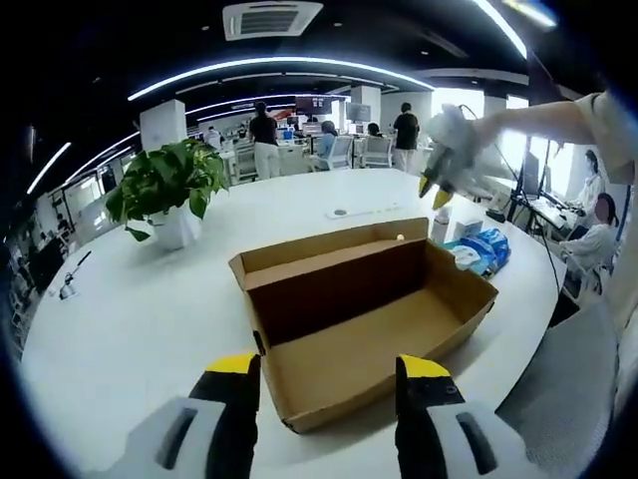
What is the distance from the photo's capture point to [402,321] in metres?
0.295

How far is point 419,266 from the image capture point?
34.2cm

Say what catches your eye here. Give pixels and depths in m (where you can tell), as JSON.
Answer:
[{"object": "potted plant", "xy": [169, 190], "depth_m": 0.355}, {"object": "brown cardboard shoe box", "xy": [364, 314], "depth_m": 0.309}, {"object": "round white table", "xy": [120, 329]}]

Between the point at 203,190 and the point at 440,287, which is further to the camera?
the point at 203,190

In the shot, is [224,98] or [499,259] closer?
[499,259]

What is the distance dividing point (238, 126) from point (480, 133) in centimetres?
677.8

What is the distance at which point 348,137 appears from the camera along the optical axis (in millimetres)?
2545

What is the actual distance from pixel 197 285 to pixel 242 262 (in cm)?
11.6

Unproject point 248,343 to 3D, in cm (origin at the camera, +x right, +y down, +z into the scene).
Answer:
(-11.4, 11.9, 26.8)

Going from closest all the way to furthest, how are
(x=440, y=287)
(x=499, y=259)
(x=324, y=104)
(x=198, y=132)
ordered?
(x=440, y=287) → (x=499, y=259) → (x=324, y=104) → (x=198, y=132)

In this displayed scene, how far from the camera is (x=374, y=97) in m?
4.406

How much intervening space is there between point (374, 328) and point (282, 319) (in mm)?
131

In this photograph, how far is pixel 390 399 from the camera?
7.95 inches

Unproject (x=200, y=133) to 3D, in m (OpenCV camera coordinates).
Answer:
(-3.848, -3.815, 4.594)

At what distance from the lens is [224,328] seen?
11.28 inches

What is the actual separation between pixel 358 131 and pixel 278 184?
10.219 ft

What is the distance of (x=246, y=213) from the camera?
64.8 cm

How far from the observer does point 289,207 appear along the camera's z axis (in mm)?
673
